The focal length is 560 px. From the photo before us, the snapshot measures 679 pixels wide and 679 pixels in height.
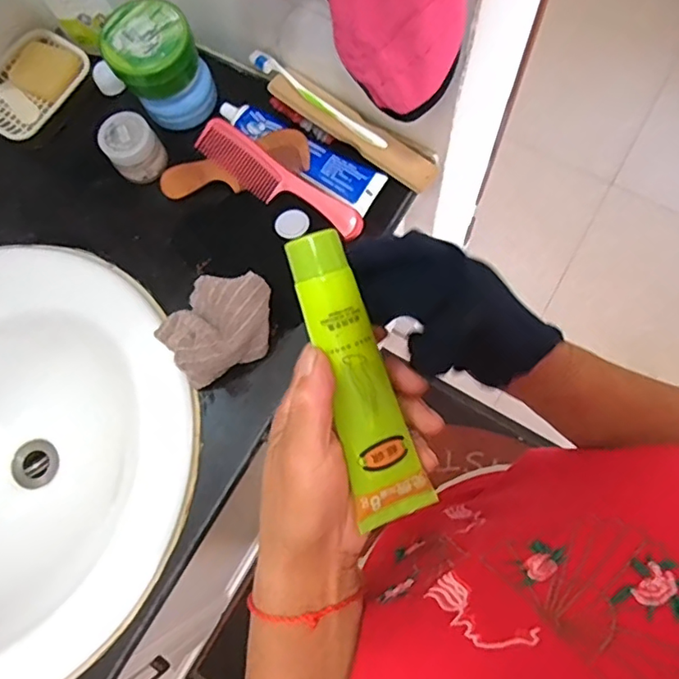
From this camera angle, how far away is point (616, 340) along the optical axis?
142.1 centimetres

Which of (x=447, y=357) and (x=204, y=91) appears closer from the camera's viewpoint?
(x=447, y=357)

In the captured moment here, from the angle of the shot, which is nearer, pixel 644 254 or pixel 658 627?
pixel 658 627

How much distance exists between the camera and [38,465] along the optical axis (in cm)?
72.4

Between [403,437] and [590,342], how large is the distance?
4.204ft

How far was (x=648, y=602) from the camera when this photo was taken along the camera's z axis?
0.209m

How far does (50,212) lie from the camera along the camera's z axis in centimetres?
65.7

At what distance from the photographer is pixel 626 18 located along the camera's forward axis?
64.14 inches

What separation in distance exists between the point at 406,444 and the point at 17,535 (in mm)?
621

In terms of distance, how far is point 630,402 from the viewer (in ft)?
1.055

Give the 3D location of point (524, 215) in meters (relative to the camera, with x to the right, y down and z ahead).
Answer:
(0.496, -0.333, 1.497)

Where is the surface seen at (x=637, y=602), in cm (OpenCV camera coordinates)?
(11.4, 10.1, 21.1)

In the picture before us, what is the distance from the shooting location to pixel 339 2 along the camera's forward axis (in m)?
0.447

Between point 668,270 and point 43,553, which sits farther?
point 668,270

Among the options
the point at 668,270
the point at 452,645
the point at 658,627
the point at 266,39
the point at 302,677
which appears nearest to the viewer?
the point at 658,627

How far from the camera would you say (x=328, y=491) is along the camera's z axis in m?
0.264

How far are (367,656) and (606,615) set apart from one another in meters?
0.110

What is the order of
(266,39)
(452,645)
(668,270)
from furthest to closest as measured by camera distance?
1. (668,270)
2. (266,39)
3. (452,645)

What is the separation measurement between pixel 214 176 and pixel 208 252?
0.294 ft

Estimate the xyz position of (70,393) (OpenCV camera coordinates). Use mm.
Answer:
(-356, 71, 743)

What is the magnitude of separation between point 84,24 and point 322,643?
72.3 cm

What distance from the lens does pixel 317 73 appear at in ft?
2.104

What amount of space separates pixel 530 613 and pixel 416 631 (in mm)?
51
